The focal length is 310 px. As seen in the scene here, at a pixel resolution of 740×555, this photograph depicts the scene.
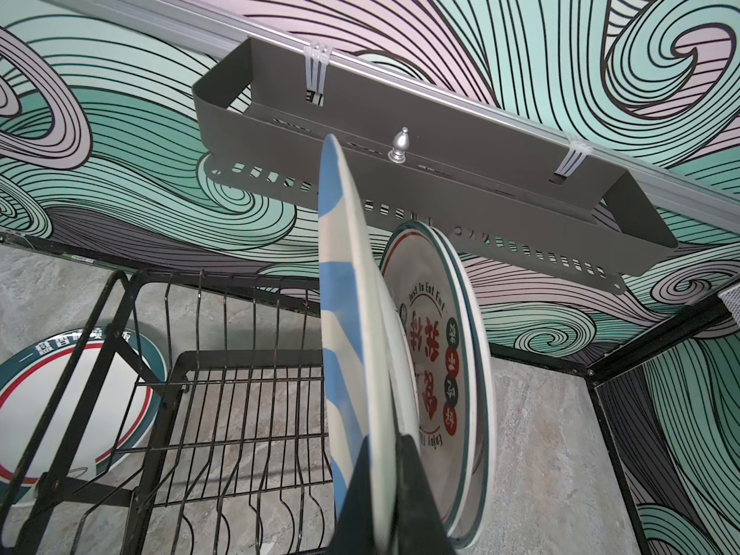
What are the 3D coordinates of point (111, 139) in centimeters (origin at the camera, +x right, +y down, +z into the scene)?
(-32.8, -16.4, 40.9)

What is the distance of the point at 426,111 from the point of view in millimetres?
303

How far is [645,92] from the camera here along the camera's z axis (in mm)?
297

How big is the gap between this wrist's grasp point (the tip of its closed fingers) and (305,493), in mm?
399

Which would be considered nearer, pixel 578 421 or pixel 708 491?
pixel 708 491

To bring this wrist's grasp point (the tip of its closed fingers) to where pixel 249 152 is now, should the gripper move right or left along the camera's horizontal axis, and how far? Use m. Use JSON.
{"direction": "left", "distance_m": 0.090}

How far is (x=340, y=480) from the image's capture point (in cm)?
14.3

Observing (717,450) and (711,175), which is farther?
(717,450)

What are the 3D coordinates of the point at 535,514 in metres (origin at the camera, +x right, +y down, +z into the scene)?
(0.258, 0.344, 0.476)

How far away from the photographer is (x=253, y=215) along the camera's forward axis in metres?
0.48

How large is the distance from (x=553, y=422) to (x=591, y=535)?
0.517ft

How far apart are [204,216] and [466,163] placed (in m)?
0.39

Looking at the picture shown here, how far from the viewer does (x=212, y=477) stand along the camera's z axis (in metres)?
0.41

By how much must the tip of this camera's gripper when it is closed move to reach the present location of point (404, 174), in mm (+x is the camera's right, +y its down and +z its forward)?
(20, -119, 127)

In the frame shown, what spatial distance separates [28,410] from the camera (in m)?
0.40

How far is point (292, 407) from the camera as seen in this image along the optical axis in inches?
18.79

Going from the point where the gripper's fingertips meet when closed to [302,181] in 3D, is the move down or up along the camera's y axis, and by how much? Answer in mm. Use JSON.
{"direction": "up", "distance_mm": 117}

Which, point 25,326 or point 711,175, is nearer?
point 711,175

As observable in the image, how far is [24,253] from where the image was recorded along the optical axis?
20.22 inches

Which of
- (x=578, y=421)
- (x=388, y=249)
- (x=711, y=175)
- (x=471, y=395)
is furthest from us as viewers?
(x=578, y=421)

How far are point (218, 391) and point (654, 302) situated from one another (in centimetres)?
71.7

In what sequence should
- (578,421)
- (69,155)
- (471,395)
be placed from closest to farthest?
(471,395)
(69,155)
(578,421)

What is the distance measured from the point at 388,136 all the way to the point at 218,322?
396 millimetres

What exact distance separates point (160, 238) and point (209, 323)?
15.5 cm

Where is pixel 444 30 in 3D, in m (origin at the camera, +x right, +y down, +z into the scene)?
(0.069, -0.213, 0.284)

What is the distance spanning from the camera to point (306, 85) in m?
0.30

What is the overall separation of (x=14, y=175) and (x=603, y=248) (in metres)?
0.74
